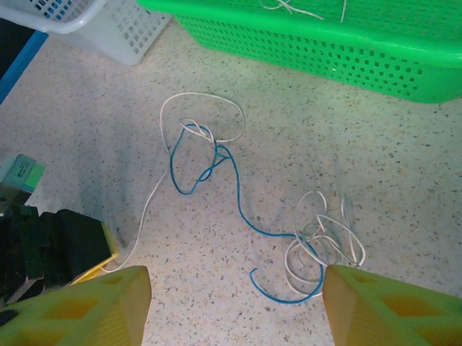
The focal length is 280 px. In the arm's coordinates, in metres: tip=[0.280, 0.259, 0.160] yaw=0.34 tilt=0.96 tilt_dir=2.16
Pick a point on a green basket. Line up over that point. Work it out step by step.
Green basket: at (393, 47)
Spot straight below the gripper: (299, 299)
Offset right in the image: about 0.083 m
Offset up in the image: about 0.129 m
Image right, in the arm's axes = (cos(yaw), sin(yaw)) = (cos(0.34), sin(0.34)) = (0.943, 0.333)
Image up, in the arm's axes = (-sin(yaw), cos(yaw)) = (-0.333, 0.943)
Move = offset right * image right + offset up * image up = 0.083 * (0.943, 0.333) + 0.129 * (-0.333, 0.943) = (0.035, 0.149) m
New position = tip + move = (0.280, 0.259) + (0.035, 0.149) = (0.315, 0.408) m
Length of the move = sqrt(0.035^2 + 0.149^2) = 0.153 m
Already lined up (within 0.02 m)? 0.153 >= 0.02, so no
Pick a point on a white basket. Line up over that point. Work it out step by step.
White basket: at (114, 29)
Spot straight below the gripper: (299, 299)
Offset right in the image: about -0.172 m
Offset up in the image: about 0.291 m
Image right, in the arm's axes = (cos(yaw), sin(yaw)) = (cos(0.34), sin(0.34)) = (0.943, 0.333)
Image up, in the arm's axes = (-sin(yaw), cos(yaw)) = (-0.333, 0.943)
Move = offset right * image right + offset up * image up = -0.172 * (0.943, 0.333) + 0.291 * (-0.333, 0.943) = (-0.259, 0.217) m
New position = tip + move = (0.280, 0.259) + (-0.259, 0.217) = (0.021, 0.476) m
Length of the move = sqrt((-0.259)^2 + 0.217^2) = 0.338 m
Already lined up (within 0.02 m)? 0.338 >= 0.02, so no
